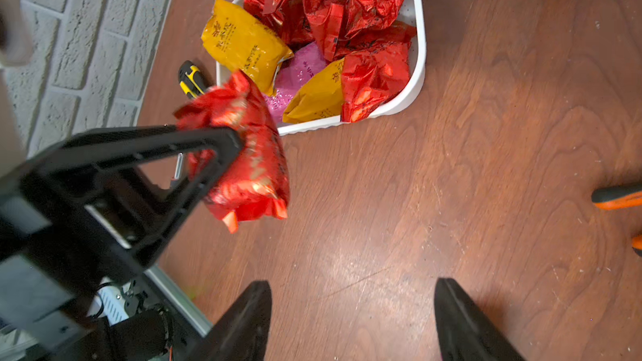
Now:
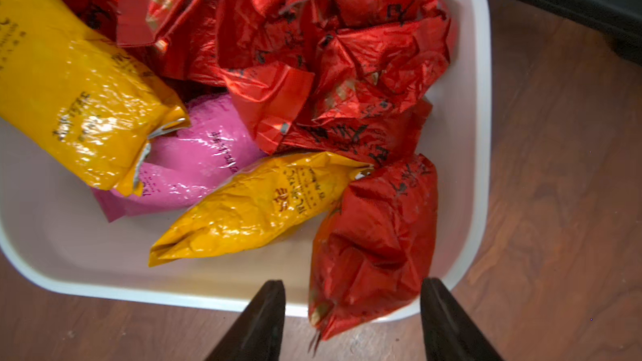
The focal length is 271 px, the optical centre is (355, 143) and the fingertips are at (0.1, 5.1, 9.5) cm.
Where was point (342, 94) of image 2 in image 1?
[356, 19]
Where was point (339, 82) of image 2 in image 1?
[355, 15]
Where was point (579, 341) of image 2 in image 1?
[541, 150]
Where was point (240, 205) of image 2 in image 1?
[315, 87]
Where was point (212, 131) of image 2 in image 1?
[304, 62]
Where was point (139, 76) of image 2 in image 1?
[273, 35]
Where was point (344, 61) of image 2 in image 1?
[356, 5]
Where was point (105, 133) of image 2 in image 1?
[263, 61]
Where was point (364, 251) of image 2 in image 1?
[361, 81]
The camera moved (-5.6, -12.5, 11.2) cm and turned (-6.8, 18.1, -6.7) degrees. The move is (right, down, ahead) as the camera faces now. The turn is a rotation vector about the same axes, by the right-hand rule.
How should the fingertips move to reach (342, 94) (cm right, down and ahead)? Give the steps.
In image 1: (356, 19)
Lens distortion: small, but non-square pixels can throw off triangulation
Depth ≈ 12.5 cm
Right of the camera ≈ -0.6 cm
Down from the camera ≈ -2.1 cm
Offset = (right, down, depth) − fingertips = (-0.6, -2.1, 12.5) − (0.1, 5.1, 9.5) = (-0.7, -7.2, 3.0) cm
Would closing now pinch that exact spot? no
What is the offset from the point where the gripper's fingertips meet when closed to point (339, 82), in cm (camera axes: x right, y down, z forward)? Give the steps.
In image 1: (355, 15)
Lens distortion: small, but non-square pixels can throw off triangulation
Depth ≈ 12.8 cm
Right of the camera ≈ -0.7 cm
Down from the camera ≈ -2.7 cm
Offset = (right, down, depth) − fingertips = (-0.7, -2.7, 12.8) − (0.1, 5.1, 9.5) = (-0.8, -7.8, 3.3) cm
Would closing now pinch that exact spot? no
